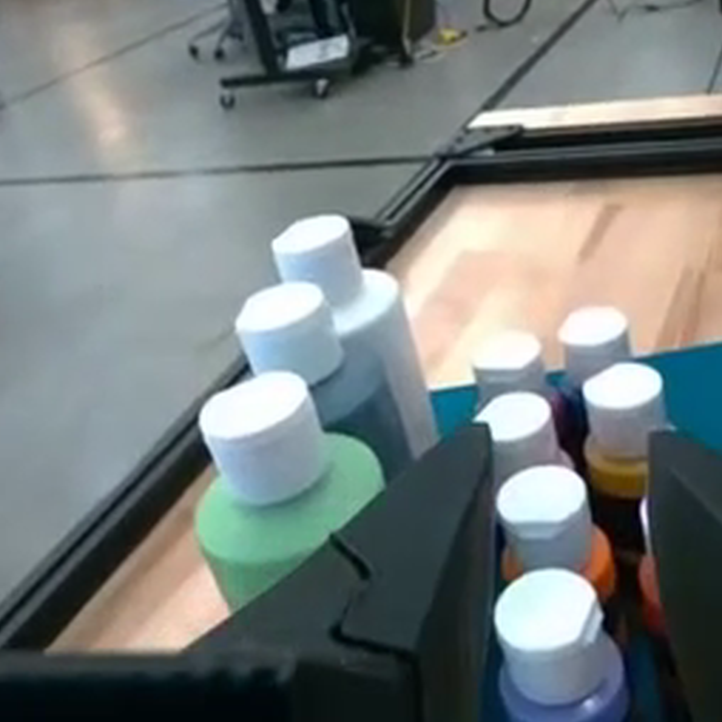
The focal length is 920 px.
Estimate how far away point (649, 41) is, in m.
4.129
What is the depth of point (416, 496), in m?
0.086
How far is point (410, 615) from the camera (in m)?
0.063
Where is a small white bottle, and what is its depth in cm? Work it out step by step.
Location: (316, 254)
Edge pixels: (296, 221), (431, 404)
Apparent size = sqrt((431 - 296)^2 + (404 - 221)^2) = 227 px
Actual size: about 8.2 cm
Depth = focal length * actual size / apparent size = 920 * 8.2 / 227 = 33.2 cm
